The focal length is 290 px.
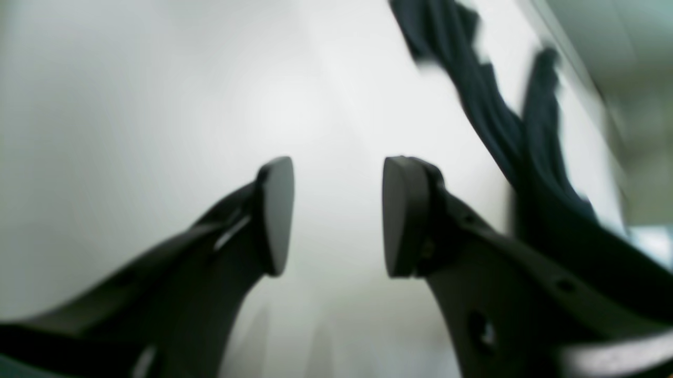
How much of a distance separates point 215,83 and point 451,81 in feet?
0.89

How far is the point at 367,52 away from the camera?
274mm

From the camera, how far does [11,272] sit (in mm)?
125

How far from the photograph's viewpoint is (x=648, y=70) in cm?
59.8

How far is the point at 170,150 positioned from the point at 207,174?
0.03 metres

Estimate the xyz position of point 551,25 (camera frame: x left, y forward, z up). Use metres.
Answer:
(-0.423, 0.569, 0.337)

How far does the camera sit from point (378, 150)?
26.1 centimetres

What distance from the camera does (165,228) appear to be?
16.0 centimetres

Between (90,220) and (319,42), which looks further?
(319,42)

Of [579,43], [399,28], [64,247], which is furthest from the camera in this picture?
[579,43]

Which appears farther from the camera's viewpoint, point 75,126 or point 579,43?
point 579,43

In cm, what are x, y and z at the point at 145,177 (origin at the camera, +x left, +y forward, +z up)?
(11.0, 16.0, 0.8)

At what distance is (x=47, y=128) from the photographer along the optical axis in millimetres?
141

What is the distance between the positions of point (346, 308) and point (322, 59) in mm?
205

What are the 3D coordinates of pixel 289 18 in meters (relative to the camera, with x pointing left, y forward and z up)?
(0.043, 0.233, 0.143)

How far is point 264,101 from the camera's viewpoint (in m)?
0.21

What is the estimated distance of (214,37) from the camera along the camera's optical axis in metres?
0.20

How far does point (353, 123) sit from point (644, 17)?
2.265 ft

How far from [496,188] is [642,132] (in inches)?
25.27

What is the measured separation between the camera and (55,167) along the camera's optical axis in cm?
13.9

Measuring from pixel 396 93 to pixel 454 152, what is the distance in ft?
0.32

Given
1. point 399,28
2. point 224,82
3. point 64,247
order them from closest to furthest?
point 64,247 → point 224,82 → point 399,28

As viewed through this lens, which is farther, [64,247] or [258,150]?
[258,150]
